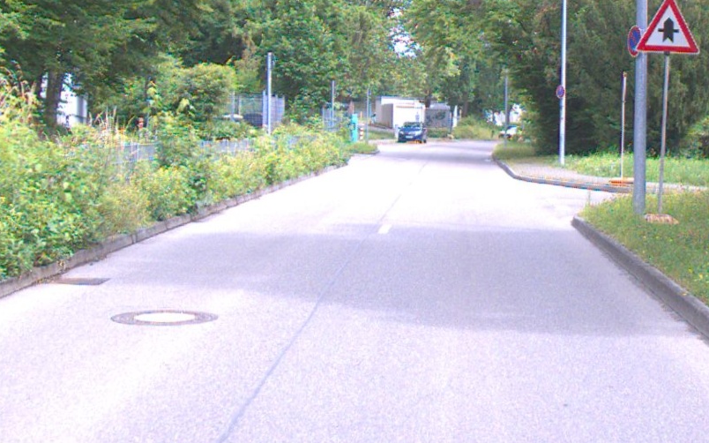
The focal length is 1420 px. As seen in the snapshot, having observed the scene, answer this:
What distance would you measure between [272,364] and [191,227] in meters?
10.4

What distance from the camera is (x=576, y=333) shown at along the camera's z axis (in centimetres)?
1028

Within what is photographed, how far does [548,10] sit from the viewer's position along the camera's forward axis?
57.2 metres

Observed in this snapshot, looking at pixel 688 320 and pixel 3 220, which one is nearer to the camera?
pixel 688 320

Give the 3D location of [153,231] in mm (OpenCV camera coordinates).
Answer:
(-2420, 109, 17568)

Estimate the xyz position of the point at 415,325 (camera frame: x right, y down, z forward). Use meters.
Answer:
(0.45, 0.72, 10.54)

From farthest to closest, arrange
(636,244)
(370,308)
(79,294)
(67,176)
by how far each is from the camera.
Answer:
(636,244) → (67,176) → (79,294) → (370,308)

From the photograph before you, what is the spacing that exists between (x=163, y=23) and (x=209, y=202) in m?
23.8

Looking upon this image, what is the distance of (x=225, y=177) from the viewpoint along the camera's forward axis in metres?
23.3

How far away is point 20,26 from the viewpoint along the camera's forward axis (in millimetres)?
33630

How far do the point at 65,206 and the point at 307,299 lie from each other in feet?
11.0

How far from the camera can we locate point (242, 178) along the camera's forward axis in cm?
2535

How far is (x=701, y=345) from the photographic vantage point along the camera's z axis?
9818mm

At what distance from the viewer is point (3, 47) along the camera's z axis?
32.8 m

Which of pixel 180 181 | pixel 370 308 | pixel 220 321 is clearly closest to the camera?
pixel 220 321

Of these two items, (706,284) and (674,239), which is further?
(674,239)

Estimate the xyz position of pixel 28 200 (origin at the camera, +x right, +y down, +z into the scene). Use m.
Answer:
(-2.84, -0.18, 12.79)

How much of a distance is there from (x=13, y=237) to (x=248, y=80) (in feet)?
206

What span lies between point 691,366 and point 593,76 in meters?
45.4

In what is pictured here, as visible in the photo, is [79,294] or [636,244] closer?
[79,294]

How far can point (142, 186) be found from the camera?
18313 mm

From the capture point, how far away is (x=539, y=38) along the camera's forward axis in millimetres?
59020

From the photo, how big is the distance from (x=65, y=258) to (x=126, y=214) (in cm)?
306
